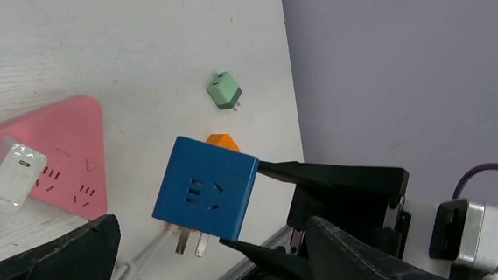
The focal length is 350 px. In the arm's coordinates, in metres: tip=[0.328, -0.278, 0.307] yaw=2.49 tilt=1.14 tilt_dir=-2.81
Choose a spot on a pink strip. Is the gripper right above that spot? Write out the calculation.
Pink strip: pixel (64, 160)
Going straight down, the gripper lands at: (30, 200)
Gap right in the picture ≈ 0.048 m
Gap up in the picture ≈ 0.036 m
Picture right, in the arm's axes = (cos(yaw), sin(yaw)) = (cos(2.49), sin(2.49)) = (-0.795, 0.606)
Picture up, in the arm's axes = (-sin(yaw), cos(yaw)) = (-0.606, -0.795)
Move = gap right × picture right + gap up × picture up = 0.048 × (-0.795, 0.606) + 0.036 × (-0.606, -0.795) = (-0.060, 0.000) m
Goal = tip + move = (0.328, -0.278) + (-0.060, 0.000) = (0.268, -0.278) m
Distance to move = √((-0.060)² + 0.000²) = 0.060 m
Lined up (within 0.02 m)? 0.060 ≥ 0.02, so no
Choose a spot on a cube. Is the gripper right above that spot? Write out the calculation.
Cube: pixel (205, 189)
Going straight down, the gripper lands at: (30, 200)
Gap right in the picture ≈ 0.055 m
Gap up in the picture ≈ 0.012 m
Picture right, in the arm's axes = (cos(yaw), sin(yaw)) = (cos(2.49), sin(2.49)) = (-0.795, 0.606)
Picture up, in the arm's axes = (-sin(yaw), cos(yaw)) = (-0.606, -0.795)
Move = gap right × picture right + gap up × picture up = 0.055 × (-0.795, 0.606) + 0.012 × (-0.606, -0.795) = (-0.051, 0.024) m
Goal = tip + move = (0.328, -0.278) + (-0.051, 0.024) = (0.277, -0.254) m
Distance to move = √((-0.051)² + 0.024²) = 0.056 m
Lined up (within 0.02 m)? 0.056 ≥ 0.02, so no
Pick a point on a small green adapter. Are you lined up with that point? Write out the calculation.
Small green adapter: pixel (224, 90)
Going straight down, the gripper lands at: (30, 200)
Gap right in the picture ≈ 0.295 m
Gap up in the picture ≈ 0.151 m
Picture right, in the arm's axes = (cos(yaw), sin(yaw)) = (cos(2.49), sin(2.49)) = (-0.795, 0.606)
Picture up, in the arm's axes = (-sin(yaw), cos(yaw)) = (-0.606, -0.795)
Move = gap right × picture right + gap up × picture up = 0.295 × (-0.795, 0.606) + 0.151 × (-0.606, -0.795) = (-0.326, 0.059) m
Goal = tip + move = (0.328, -0.278) + (-0.326, 0.059) = (0.002, -0.219) m
Distance to move = √((-0.326)² + 0.059²) = 0.331 m
Lined up (within 0.02 m)? 0.331 ≥ 0.02, so no
